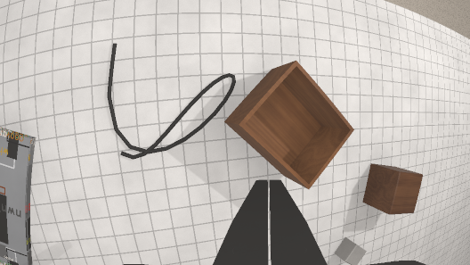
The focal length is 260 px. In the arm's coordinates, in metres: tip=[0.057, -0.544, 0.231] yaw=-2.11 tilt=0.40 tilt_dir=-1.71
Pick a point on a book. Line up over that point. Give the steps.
Book: at (6, 202)
Where the gripper would land: (219, 148)
Gap right in the image: about -0.264 m
Gap up in the image: about -0.037 m
Image right, in the arm's axes = (cos(yaw), sin(yaw)) = (cos(-2.11), sin(-2.11)) = (-0.513, -0.858)
Image up, in the arm's axes = (-sin(yaw), cos(yaw)) = (0.858, -0.513)
Move = gap right * image right + gap up * image up = -0.264 * (-0.513, -0.858) + (-0.037) * (0.858, -0.513) = (0.104, 0.245) m
New position = tip + move = (0.057, -0.544) + (0.104, 0.245) = (0.161, -0.299) m
Length of the move = sqrt(0.104^2 + 0.245^2) = 0.266 m
Lined up before the move (within 0.02 m)? 0.266 >= 0.02, so no
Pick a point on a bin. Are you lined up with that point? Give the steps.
Bin: at (291, 123)
Where the gripper would land: (219, 148)
Gap right in the image: about 0.087 m
Gap up in the image: about 0.024 m
Image right, in the arm's axes = (cos(yaw), sin(yaw)) = (cos(-2.11), sin(-2.11)) = (-0.513, -0.858)
Image up, in the arm's axes = (-sin(yaw), cos(yaw)) = (0.858, -0.513)
Move = gap right * image right + gap up * image up = 0.087 * (-0.513, -0.858) + 0.024 * (0.858, -0.513) = (-0.024, -0.087) m
New position = tip + move = (0.057, -0.544) + (-0.024, -0.087) = (0.033, -0.631) m
Length of the move = sqrt((-0.024)^2 + (-0.087)^2) = 0.090 m
Lined up (within 0.02 m)? 0.090 >= 0.02, so no
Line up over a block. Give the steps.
Block: at (392, 189)
Where the gripper would land: (219, 148)
Gap right in the image: about 0.218 m
Gap up in the image: about -0.062 m
Image right, in the arm's axes = (cos(yaw), sin(yaw)) = (cos(-2.11), sin(-2.11)) = (-0.513, -0.858)
Image up, in the arm's axes = (-sin(yaw), cos(yaw)) = (0.858, -0.513)
Move = gap right * image right + gap up * image up = 0.218 * (-0.513, -0.858) + (-0.062) * (0.858, -0.513) = (-0.165, -0.155) m
New position = tip + move = (0.057, -0.544) + (-0.165, -0.155) = (-0.108, -0.699) m
Length of the move = sqrt((-0.165)^2 + (-0.155)^2) = 0.226 m
Lined up before the move (within 0.02 m)? 0.226 >= 0.02, so no
